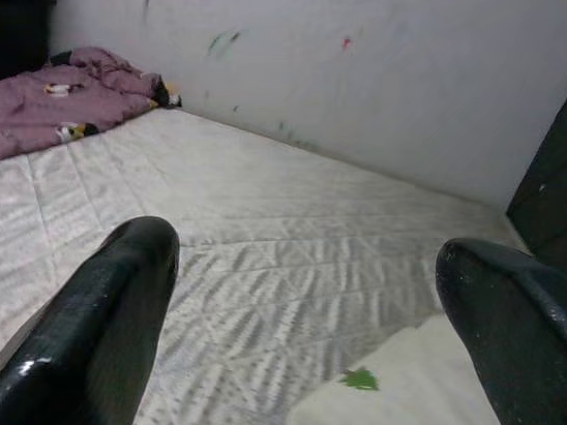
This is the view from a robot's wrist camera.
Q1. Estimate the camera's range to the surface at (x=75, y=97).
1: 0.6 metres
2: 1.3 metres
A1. 2: 1.3 metres

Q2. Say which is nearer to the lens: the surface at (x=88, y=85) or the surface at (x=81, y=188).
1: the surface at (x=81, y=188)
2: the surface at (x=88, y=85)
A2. 1: the surface at (x=81, y=188)

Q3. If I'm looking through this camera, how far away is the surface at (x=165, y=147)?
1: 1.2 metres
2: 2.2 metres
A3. 1: 1.2 metres

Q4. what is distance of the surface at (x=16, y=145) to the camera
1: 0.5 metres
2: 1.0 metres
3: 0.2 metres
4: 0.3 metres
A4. 2: 1.0 metres

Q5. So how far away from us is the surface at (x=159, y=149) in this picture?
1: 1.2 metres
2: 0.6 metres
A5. 1: 1.2 metres

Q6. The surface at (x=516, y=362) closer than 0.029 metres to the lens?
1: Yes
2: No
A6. 2: No

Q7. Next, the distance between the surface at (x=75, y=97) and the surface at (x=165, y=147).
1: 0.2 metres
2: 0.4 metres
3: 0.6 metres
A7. 2: 0.4 metres

